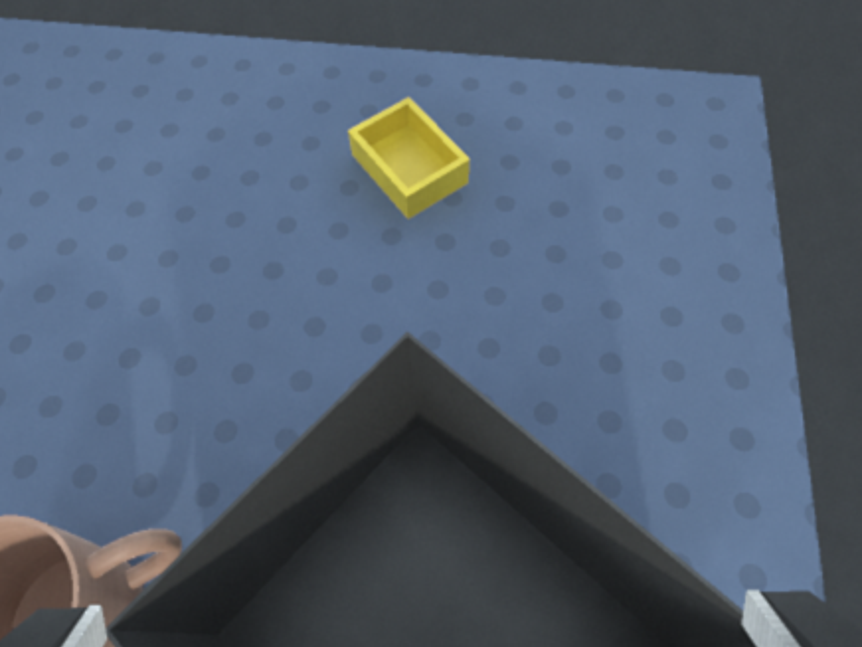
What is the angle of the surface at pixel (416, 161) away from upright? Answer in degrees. Around 90 degrees.
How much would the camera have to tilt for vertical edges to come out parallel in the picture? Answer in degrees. Around 64 degrees.
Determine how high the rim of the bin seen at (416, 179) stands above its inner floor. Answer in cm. Around 2 centimeters.
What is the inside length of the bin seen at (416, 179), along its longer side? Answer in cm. Around 6 centimeters.
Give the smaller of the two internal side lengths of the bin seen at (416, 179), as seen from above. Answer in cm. Around 4 centimeters.
